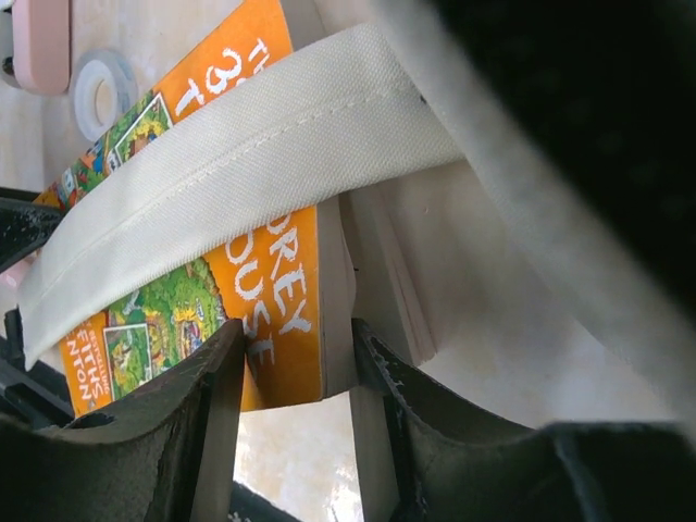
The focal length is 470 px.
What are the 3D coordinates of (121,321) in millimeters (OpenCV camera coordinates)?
(-95, 25, 190)

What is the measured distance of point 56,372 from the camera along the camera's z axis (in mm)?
303

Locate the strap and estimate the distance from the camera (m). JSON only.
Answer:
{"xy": [261, 152], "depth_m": 0.133}

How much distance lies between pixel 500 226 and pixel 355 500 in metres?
0.115

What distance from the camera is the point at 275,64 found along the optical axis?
0.440 feet

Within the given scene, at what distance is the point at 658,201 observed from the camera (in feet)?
0.328

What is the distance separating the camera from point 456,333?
0.486 feet

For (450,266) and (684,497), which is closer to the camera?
(684,497)

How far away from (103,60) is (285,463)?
8.35 inches

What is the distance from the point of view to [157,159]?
0.501ft

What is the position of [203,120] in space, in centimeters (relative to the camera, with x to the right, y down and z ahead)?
(-4.5, -4.4, 14.3)

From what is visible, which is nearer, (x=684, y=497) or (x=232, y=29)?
(x=684, y=497)

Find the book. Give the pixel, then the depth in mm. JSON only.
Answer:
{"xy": [282, 317], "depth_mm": 134}

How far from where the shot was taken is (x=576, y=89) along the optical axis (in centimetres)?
10.3

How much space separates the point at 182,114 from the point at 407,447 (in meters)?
0.147

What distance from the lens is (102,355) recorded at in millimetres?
201

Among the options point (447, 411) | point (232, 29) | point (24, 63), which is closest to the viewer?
point (447, 411)

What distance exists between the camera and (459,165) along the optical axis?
0.142 metres

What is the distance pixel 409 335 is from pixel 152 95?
13.4 cm
